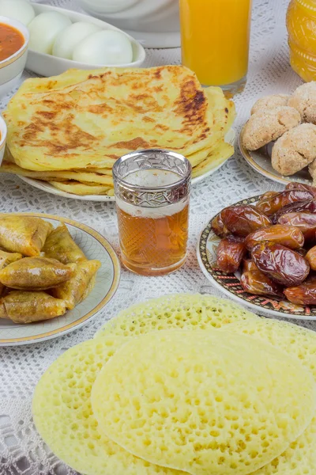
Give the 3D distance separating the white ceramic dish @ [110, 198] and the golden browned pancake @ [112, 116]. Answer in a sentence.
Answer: The direct distance between the white ceramic dish @ [110, 198] and the golden browned pancake @ [112, 116] works out to 11 cm.
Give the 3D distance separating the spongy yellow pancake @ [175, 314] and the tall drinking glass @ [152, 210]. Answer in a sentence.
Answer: The direct distance between the spongy yellow pancake @ [175, 314] and the tall drinking glass @ [152, 210] works out to 8 cm.
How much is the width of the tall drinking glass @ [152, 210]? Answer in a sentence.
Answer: Side to side, the width of the tall drinking glass @ [152, 210] is about 5 cm.
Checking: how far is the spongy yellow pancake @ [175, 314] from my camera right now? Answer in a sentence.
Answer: From the lens, the spongy yellow pancake @ [175, 314] is about 66 cm away.
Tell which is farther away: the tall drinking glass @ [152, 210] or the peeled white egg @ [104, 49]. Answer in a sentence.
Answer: In terms of distance to the camera, between the tall drinking glass @ [152, 210] and the peeled white egg @ [104, 49] the larger belongs to the peeled white egg.
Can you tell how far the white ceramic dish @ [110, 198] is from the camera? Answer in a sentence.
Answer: From where the picture was taken, the white ceramic dish @ [110, 198] is about 76 cm away.
